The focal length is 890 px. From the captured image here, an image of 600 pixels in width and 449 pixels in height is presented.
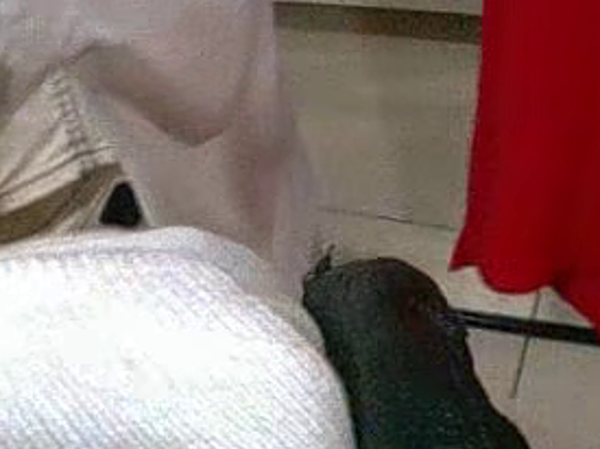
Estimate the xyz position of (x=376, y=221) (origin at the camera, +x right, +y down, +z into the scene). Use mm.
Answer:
(84, -3, 1007)

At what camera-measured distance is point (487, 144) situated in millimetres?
597

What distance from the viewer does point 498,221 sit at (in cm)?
62.4

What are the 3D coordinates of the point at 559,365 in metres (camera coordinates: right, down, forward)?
(0.247, 0.135, 0.860)

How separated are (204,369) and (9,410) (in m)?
0.015

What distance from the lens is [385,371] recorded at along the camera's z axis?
73 millimetres

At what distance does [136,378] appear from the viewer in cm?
6.8

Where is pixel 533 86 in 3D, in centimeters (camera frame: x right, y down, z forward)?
(13.8, -8.3, 53.5)

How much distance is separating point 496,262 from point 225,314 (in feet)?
1.991

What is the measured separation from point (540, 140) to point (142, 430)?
0.525 meters

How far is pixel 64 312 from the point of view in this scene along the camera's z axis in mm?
74

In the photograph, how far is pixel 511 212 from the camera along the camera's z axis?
61.4 centimetres

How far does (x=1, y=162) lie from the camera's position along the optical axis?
528 mm

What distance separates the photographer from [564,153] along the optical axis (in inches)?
21.97

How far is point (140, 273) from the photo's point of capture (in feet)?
0.258

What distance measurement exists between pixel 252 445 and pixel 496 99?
52.1 cm
